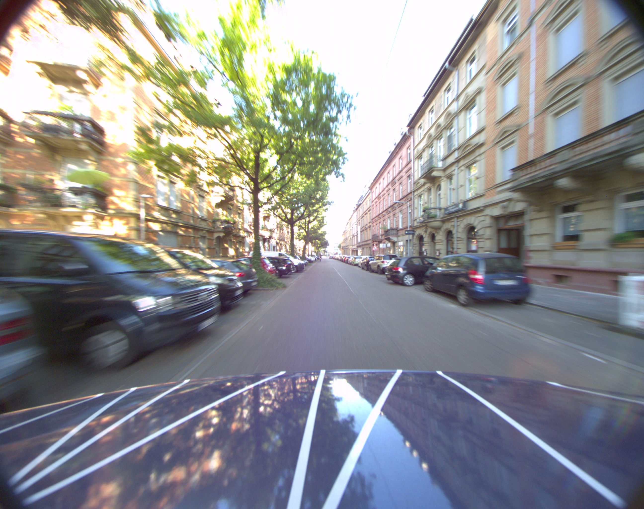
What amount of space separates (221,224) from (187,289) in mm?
20544

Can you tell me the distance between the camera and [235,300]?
249 inches

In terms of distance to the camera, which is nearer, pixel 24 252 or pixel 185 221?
pixel 24 252

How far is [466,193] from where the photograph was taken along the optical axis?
1544 centimetres

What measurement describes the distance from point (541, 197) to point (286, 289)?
11.9 m

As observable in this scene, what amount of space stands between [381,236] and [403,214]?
10836mm

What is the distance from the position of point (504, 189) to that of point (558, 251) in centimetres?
426

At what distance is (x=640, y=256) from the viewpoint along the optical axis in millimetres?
6795

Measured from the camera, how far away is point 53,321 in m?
2.92

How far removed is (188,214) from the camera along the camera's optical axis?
1716 cm

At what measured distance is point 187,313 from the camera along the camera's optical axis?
139 inches

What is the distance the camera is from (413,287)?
37.2 ft

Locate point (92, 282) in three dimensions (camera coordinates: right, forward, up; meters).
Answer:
(-3.06, 3.00, -0.34)

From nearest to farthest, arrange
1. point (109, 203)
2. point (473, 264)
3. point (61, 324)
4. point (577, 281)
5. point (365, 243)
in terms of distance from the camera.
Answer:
point (61, 324) < point (473, 264) < point (577, 281) < point (109, 203) < point (365, 243)

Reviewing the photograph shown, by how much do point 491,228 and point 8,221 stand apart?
2462 centimetres

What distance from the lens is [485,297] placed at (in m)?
6.20

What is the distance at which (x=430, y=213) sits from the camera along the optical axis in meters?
19.8

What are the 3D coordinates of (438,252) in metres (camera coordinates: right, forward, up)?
(9.70, 18.95, 0.36)

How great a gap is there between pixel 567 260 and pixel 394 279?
654 cm

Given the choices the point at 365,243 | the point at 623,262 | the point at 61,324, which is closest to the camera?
the point at 61,324

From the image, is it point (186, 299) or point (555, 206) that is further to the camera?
point (555, 206)

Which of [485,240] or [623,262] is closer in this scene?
[623,262]

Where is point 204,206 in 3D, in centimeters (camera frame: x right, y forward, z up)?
(-1040, 1972, 440)
